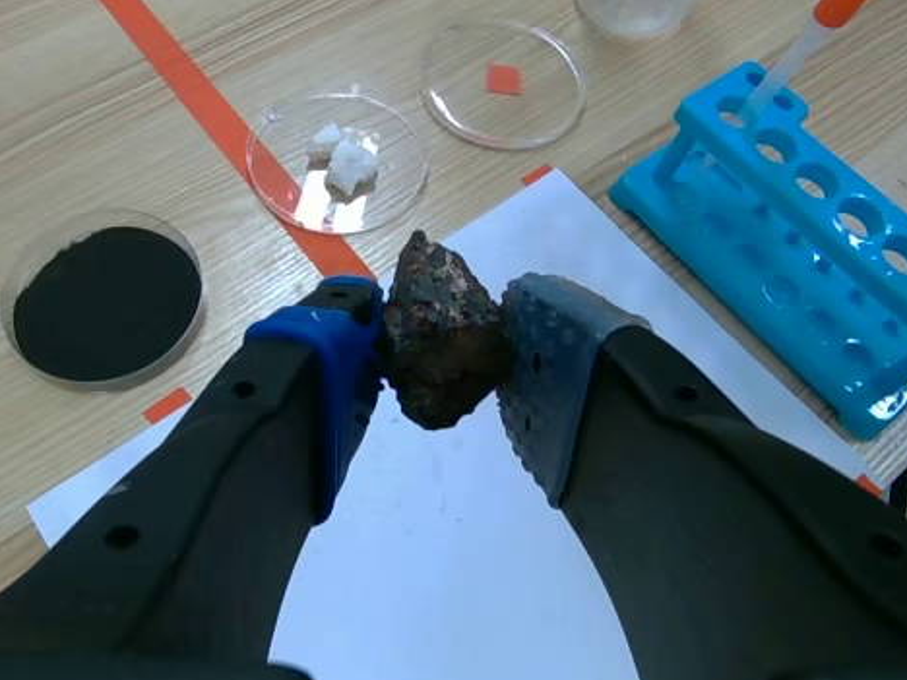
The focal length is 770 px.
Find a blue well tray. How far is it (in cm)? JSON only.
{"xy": [747, 233], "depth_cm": 37.1}
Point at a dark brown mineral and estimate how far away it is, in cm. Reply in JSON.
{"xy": [450, 353], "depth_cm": 13.5}
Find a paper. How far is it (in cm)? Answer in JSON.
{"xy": [450, 620], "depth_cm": 29.4}
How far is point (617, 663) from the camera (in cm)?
28.9
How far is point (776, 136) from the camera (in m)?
0.33
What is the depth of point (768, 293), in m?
0.35
